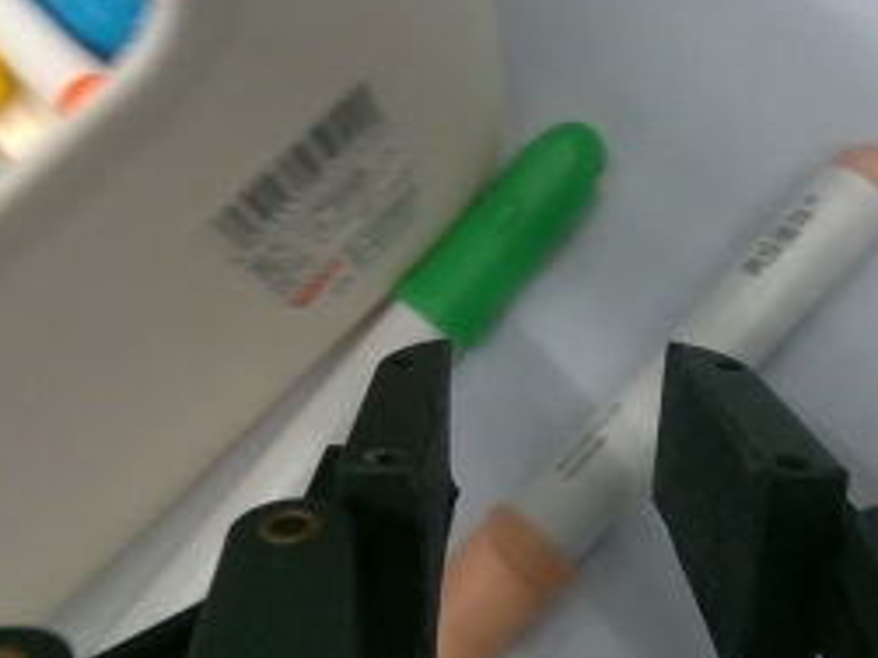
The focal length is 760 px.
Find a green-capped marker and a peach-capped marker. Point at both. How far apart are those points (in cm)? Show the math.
Green-capped marker: at (501, 232), depth ≈ 13.5 cm
Peach-capped marker: at (771, 271), depth ≈ 12.7 cm
Offset in the image plane ≈ 4.5 cm
Depth offset = 13.5 − 12.7 = 0.8 cm
Distance = √(offset in the image plane² + depth offset²) = √(4.5² + 0.8²) = 4.6 cm
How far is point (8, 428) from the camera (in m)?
0.088
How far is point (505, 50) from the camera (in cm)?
16.1
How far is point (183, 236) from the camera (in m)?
0.085
